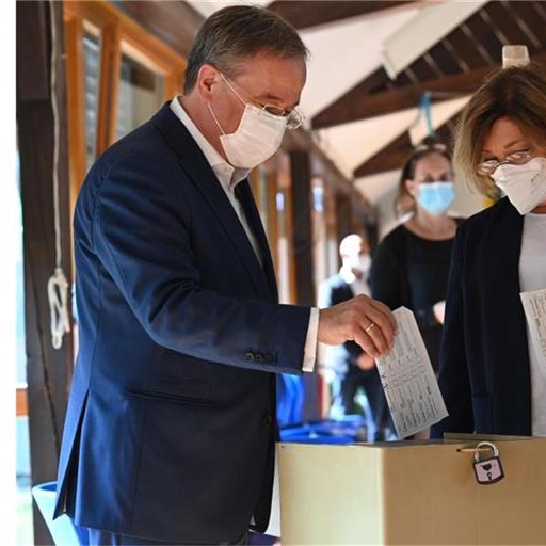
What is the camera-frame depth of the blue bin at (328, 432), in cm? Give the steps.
Opposite edges: (280, 438), (366, 429)
Physical span across the view ≈ 39.5 cm
Apparent span = sqrt((366 - 280)^2 + (438 - 429)^2) = 86 px
Focal length ≈ 1230 px
Distance = focal length * physical span / apparent span = 1230 * 39.5 / 86 = 564.9 cm
